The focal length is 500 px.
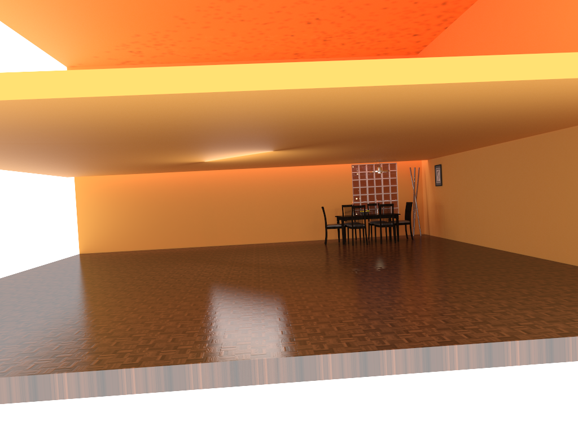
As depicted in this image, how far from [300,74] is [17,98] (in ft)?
5.74

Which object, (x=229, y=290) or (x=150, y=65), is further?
(x=150, y=65)

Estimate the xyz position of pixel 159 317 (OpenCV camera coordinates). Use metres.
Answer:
(-1.18, 0.91, 4.57)

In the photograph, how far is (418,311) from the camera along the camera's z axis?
14.1 feet

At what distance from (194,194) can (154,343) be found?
7988mm

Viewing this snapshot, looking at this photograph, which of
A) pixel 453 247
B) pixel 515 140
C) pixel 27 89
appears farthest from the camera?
pixel 453 247

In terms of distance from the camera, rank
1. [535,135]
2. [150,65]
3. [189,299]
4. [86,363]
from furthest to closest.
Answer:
1. [150,65]
2. [535,135]
3. [189,299]
4. [86,363]

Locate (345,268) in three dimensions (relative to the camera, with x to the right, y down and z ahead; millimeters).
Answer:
(790, 720, 6974)

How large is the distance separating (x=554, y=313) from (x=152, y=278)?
197 inches

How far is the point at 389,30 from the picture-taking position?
32.3 ft

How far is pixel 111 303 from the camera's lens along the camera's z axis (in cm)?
533

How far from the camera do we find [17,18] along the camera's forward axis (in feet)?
27.0

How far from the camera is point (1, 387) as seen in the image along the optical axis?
3130 mm

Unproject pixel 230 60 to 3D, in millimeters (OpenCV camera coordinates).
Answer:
(-1326, -3543, 11364)

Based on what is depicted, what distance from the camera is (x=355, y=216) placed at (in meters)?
10.1

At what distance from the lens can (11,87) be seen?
10.1 ft

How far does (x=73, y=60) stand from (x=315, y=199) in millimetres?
6078

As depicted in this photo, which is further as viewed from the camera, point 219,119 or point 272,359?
point 219,119

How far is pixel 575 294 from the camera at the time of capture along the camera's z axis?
15.2 feet

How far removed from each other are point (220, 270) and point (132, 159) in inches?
82.8

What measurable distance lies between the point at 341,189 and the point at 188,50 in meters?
4.53

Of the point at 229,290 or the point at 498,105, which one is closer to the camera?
the point at 498,105

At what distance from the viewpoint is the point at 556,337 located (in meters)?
3.35
